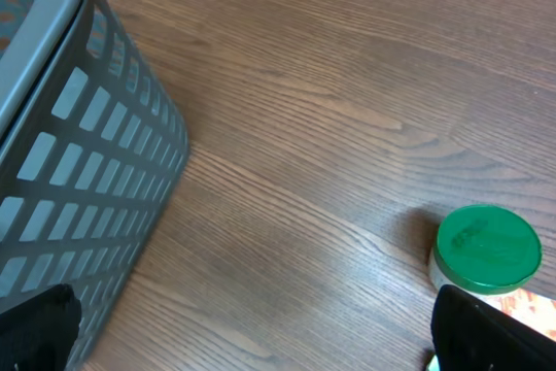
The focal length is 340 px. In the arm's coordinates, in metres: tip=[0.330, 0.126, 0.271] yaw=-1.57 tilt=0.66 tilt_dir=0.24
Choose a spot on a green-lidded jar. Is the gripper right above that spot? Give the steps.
Green-lidded jar: pixel (486, 253)
Spot straight below the gripper: (287, 262)
Error right in the picture ≈ 0.154 m
Error up in the picture ≈ 0.013 m
Picture right, in the arm's axes = (cos(yaw), sin(yaw)) = (cos(-1.57), sin(-1.57)) = (0.001, -1.000)
Picture up, in the arm's axes = (-sin(yaw), cos(yaw)) = (1.000, 0.001)
Move = error right × picture right + error up × picture up = 0.154 × (0.001, -1.000) + 0.013 × (1.000, 0.001) = (0.013, -0.154) m
New position = tip + move = (0.330, 0.126) + (0.013, -0.154) = (0.343, -0.028) m
Length of the move = √(0.013² + (-0.154)²) = 0.155 m
Lined up (within 0.02 m)? 0.155 ≥ 0.02, so no
